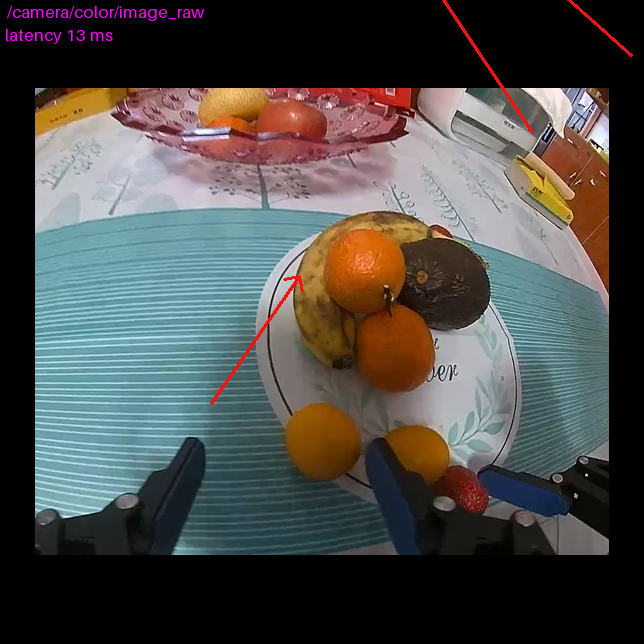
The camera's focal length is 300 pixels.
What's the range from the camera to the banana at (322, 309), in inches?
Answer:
Around 5.7 inches
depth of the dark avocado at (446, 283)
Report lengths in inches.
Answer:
Around 5.8 inches
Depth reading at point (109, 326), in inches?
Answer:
Around 5.6 inches
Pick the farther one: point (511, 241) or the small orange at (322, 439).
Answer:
Point (511, 241)
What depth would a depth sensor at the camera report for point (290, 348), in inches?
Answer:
Around 6.4 inches
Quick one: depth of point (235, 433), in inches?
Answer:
Around 5.2 inches
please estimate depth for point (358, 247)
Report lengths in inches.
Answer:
Around 4.9 inches
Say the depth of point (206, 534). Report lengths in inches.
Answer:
Around 4.0 inches
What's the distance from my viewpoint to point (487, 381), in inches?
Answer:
Around 7.4 inches
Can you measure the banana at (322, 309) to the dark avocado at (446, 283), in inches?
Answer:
Around 2.6 inches
